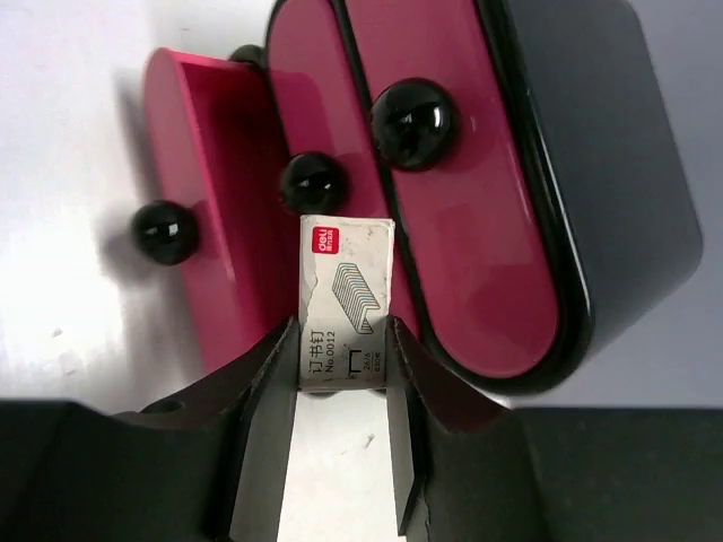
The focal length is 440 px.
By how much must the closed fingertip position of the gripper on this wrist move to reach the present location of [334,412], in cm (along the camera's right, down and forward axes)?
(-1.1, 7.1, 13.6)

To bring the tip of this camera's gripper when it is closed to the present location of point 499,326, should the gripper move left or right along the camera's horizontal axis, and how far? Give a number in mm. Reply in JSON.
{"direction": "right", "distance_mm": 52}

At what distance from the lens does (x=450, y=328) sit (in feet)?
0.530

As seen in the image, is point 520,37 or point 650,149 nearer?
point 520,37

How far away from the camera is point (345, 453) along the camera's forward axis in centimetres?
28.5

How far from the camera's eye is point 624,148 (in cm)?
18.4

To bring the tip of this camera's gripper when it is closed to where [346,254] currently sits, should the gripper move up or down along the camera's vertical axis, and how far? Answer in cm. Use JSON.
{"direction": "up", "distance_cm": 2.4}

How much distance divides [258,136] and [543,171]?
18.8cm

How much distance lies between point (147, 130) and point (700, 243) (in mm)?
317

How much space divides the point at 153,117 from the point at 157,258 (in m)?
0.079

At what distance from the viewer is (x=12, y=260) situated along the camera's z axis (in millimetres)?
190

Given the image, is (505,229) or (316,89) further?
(316,89)

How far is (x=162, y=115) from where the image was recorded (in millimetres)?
217

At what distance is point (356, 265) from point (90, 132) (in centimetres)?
17.5

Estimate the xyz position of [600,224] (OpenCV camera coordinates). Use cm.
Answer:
(8.1, -1.8, 14.9)

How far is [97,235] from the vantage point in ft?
0.703

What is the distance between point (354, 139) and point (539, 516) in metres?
0.167

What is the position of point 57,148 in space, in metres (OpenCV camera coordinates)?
(-0.146, -0.062, 0.210)

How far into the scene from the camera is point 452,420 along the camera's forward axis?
6.7 cm

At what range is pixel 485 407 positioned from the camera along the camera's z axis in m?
0.076

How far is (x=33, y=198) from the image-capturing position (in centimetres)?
20.0

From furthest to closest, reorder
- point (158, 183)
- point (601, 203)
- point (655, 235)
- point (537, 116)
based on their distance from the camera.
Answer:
point (158, 183), point (655, 235), point (601, 203), point (537, 116)

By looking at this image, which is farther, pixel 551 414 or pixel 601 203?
pixel 601 203

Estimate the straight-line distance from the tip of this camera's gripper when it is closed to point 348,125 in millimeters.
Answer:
86

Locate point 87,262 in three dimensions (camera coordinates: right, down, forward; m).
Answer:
(-0.131, -0.007, 0.209)

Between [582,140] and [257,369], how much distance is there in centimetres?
13.3

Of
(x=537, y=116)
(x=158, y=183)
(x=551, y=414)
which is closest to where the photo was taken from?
(x=551, y=414)
